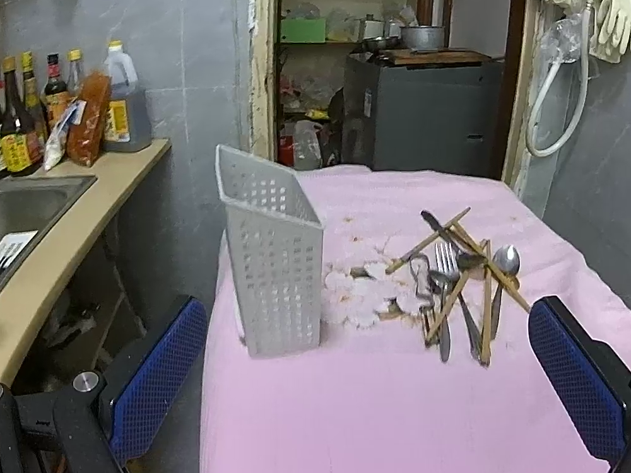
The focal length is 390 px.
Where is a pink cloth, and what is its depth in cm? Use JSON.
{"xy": [358, 453], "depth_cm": 24.4}
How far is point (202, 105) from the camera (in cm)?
83.9
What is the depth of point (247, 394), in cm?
28.5
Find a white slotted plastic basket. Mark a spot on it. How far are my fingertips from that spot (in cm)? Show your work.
Where the fingertips would meet: at (367, 289), depth ≈ 13.1 cm
White slotted plastic basket: at (274, 228), depth ≈ 27.2 cm
Ahead = object depth - fingertip depth = 27.2 - 13.1 = 14.1 cm
Right of the fingertips ≈ -6.7 cm
Down from the fingertips ≈ -0.6 cm
Total distance = sqrt(ahead^2 + right^2 + down^2) = sqrt(14.1^2 + (-6.7)^2 + (-0.6)^2) = 15.6 cm
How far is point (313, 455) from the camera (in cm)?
23.9
